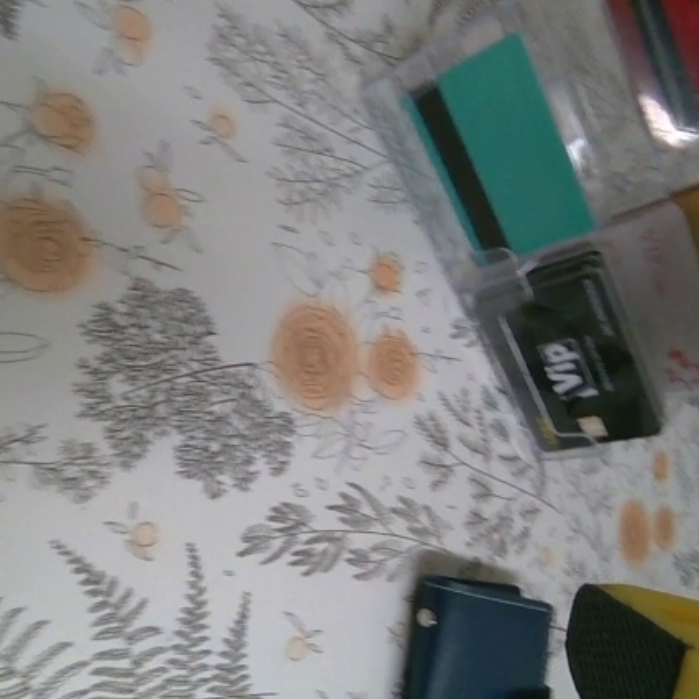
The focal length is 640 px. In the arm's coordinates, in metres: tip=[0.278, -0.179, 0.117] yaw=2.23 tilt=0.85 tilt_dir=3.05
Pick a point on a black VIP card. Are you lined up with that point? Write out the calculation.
Black VIP card: pixel (566, 358)
Spot straight below the gripper: (40, 551)
Offset right in the picture ≈ 0.222 m
Offset up in the picture ≈ 0.067 m
Picture right, in the arm's axes = (cos(yaw), sin(yaw)) = (cos(2.23), sin(2.23)) = (-0.612, 0.790)
Picture up, in the arm's axes = (-sin(yaw), cos(yaw)) = (-0.790, -0.612)
Move = offset right · picture right + offset up · picture up = 0.222 · (-0.612, 0.790) + 0.067 · (-0.790, -0.612) = (-0.189, 0.134) m
Goal = tip + move = (0.278, -0.179) + (-0.189, 0.134) = (0.089, -0.045) m
Length of the move = √((-0.189)² + 0.134²) = 0.232 m
Lined up (within 0.02 m)? 0.232 ≥ 0.02, so no
